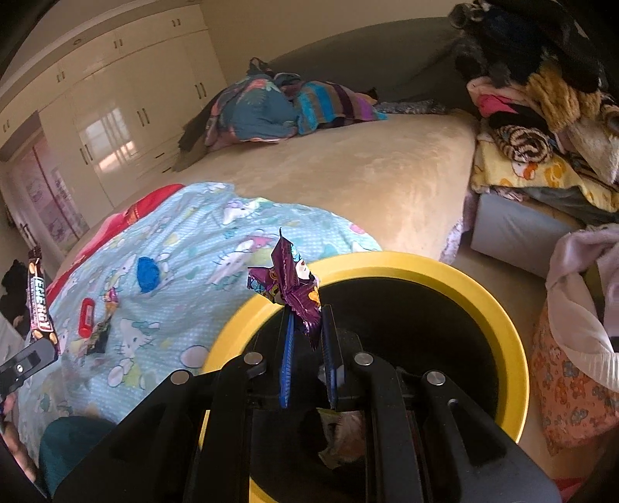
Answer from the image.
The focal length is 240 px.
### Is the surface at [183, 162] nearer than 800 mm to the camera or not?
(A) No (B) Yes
(A) No

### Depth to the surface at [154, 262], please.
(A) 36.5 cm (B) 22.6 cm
(A) 36.5 cm

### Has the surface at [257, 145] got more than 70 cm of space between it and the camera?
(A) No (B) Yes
(B) Yes

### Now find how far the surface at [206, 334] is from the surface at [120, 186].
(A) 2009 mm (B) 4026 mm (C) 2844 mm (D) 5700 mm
(C) 2844 mm

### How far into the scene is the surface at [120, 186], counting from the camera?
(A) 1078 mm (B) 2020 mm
(B) 2020 mm

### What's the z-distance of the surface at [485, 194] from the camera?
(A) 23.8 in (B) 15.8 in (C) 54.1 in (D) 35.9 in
(A) 23.8 in

